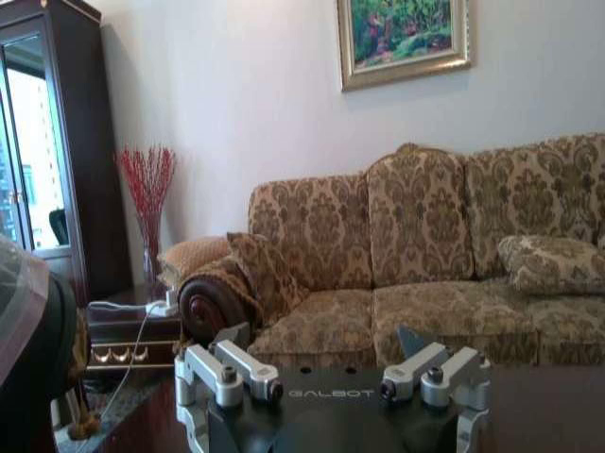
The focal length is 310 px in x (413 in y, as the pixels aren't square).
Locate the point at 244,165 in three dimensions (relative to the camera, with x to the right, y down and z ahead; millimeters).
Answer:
(-447, -361, 2192)

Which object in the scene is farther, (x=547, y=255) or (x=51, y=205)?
(x=51, y=205)

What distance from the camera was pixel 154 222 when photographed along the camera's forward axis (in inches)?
85.61

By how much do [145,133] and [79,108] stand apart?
1.359 ft

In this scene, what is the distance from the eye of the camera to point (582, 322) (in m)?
1.021

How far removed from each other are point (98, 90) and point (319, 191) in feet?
5.809

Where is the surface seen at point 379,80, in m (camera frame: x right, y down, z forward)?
(0.470, -0.736, 1.968)

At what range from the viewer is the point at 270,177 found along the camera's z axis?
7.064 feet

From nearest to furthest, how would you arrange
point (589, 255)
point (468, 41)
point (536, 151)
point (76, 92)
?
point (589, 255), point (536, 151), point (468, 41), point (76, 92)

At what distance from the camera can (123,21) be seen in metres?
2.277

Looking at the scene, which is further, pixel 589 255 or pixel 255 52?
pixel 255 52

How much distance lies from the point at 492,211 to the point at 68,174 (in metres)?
2.566

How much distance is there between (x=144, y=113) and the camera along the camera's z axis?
2.316m

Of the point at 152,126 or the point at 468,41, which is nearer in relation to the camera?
the point at 468,41

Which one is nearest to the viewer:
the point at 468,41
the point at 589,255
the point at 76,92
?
the point at 589,255

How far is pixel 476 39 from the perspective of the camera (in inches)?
72.46

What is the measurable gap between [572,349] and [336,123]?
150.4 centimetres

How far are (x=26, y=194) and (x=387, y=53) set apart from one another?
253.2cm

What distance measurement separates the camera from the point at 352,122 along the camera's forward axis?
2.028m

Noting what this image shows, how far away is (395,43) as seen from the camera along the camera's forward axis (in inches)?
75.79

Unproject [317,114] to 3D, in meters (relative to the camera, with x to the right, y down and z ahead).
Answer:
(0.071, -0.599, 2.067)

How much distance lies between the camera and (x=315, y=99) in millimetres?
2062

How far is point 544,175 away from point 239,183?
181.9 centimetres
